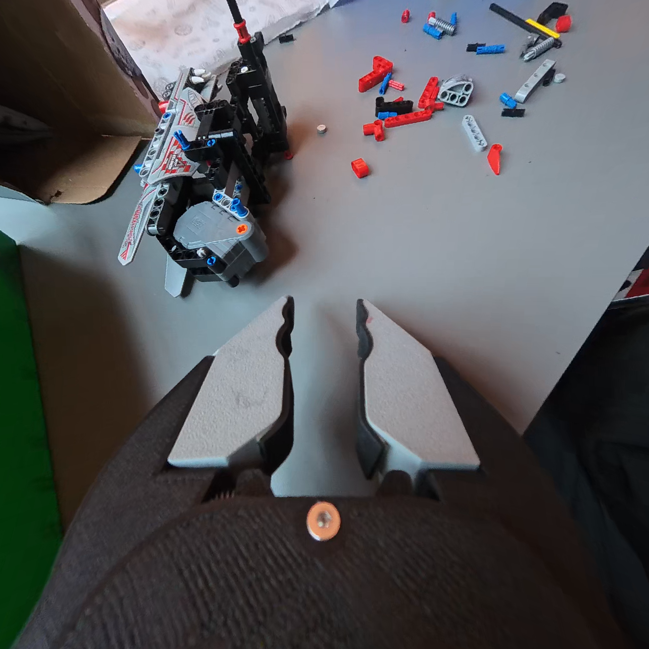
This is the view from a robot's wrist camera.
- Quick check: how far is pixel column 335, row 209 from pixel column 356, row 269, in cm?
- 5.6cm
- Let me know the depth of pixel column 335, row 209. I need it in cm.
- 21.1cm
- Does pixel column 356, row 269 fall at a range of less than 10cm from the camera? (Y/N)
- N
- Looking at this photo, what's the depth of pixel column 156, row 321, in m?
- 0.189m
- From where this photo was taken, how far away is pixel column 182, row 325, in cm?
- 18.5cm
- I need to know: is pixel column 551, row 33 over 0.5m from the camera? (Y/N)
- N
